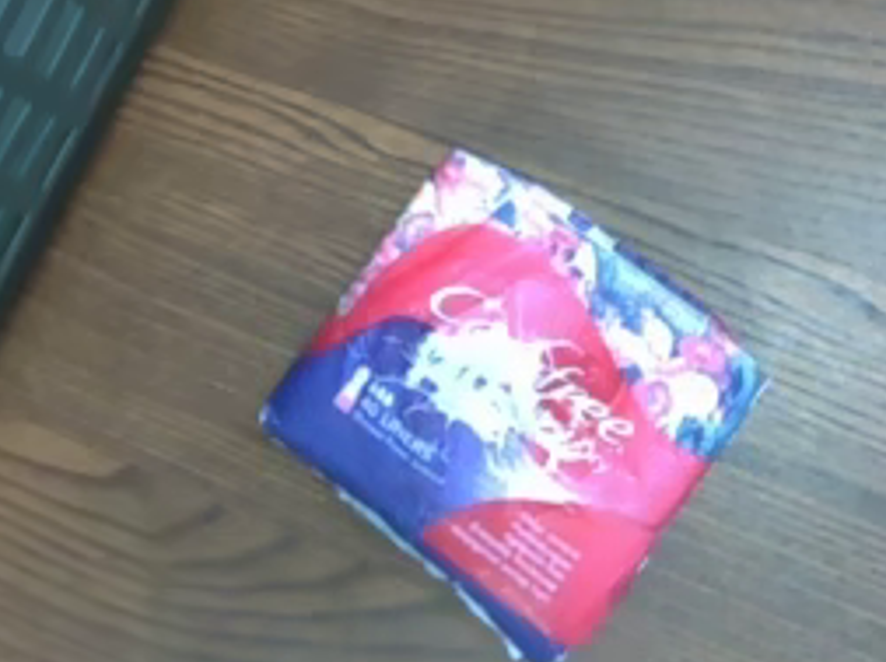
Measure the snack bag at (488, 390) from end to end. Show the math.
True size ≈ 13.1 cm
Endpoints: (351, 287), (667, 525)
Size in pixels = √((667 − 351)² + (525 − 287)²) = 396 px
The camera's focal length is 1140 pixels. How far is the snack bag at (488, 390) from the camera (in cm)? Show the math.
Distance from the camera = focal length × true size / size in pixels = 1140 × 13.1 / 396 = 37.7 cm
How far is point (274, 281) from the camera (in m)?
0.451
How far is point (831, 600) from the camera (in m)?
0.401
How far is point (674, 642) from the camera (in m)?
0.407
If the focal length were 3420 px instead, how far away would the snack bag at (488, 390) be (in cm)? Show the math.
Distance from the camera = focal length × true size / size in pixels = 3420 × 13.1 / 396 = 113.1 cm
